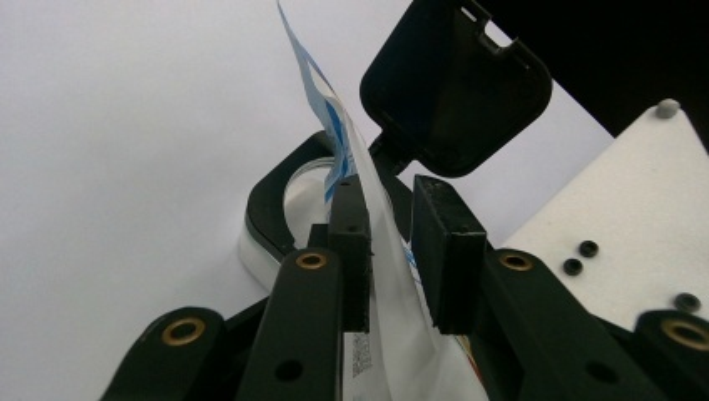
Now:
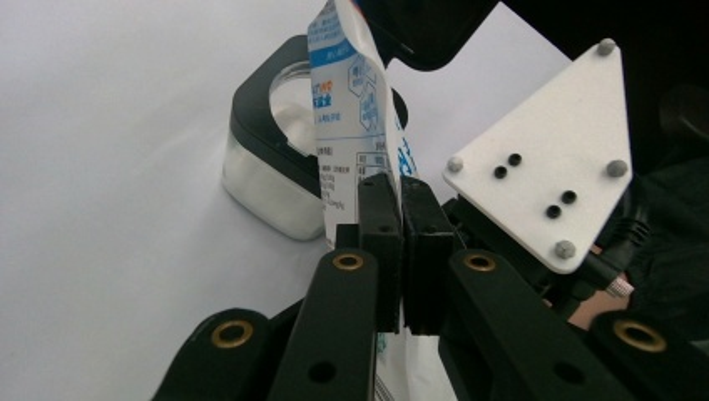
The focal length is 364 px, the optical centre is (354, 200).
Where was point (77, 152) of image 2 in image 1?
[112, 206]
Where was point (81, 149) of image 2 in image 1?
[115, 203]
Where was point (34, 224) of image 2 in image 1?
[62, 273]
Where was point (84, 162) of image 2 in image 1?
[116, 217]
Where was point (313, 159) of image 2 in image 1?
hidden
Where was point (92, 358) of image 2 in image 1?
out of view
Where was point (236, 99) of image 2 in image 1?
[252, 196]
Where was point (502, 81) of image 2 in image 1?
[538, 159]
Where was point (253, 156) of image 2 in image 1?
[262, 247]
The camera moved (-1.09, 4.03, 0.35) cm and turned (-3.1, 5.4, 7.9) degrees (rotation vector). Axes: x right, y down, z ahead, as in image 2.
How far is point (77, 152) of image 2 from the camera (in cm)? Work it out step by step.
In image 1: (112, 206)
Lens distortion: small
Without the rotation = (112, 206) rotated by (3.1, -5.4, -7.9) degrees = (62, 224)
Parallax in y = 224 - 152 = 72 px
Pixels from centre = 224 - 200 = 24 px
Depth = (focal length · move down - pixels from centre · move ahead) / parallax = (364 · 4.03 - 24 · 0.35) / 72 = (1466.92 - 8.4) / 72 = 1458.52 / 72 = 20.3 cm
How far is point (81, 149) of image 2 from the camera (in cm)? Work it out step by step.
In image 1: (115, 203)
Lens distortion: small
Without the rotation = (115, 203) rotated by (3.1, -5.4, -7.9) degrees = (65, 220)
Parallax in y = 220 - 149 = 71 px
Pixels from centre = 220 - 200 = 20 px
Depth = (focal length · move down - pixels from centre · move ahead) / parallax = (364 · 4.03 - 20 · 0.35) / 71 = (1466.92 - 7) / 71 = 1459.92 / 71 = 20.6 cm
